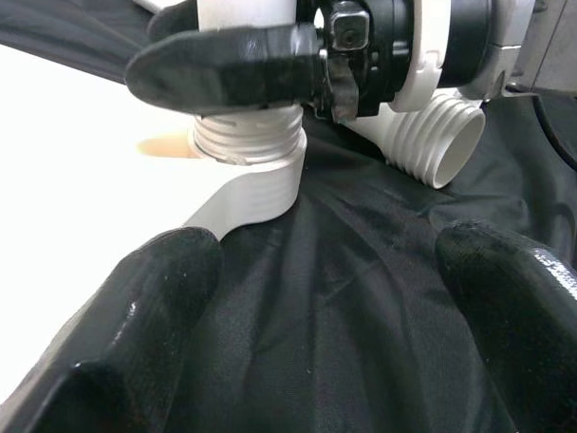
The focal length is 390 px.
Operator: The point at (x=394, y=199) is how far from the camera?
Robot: 18.3 cm
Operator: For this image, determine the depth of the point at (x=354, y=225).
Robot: 16.9 cm
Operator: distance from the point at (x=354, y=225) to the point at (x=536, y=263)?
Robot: 10.4 cm
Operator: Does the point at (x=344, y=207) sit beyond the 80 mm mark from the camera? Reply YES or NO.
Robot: YES
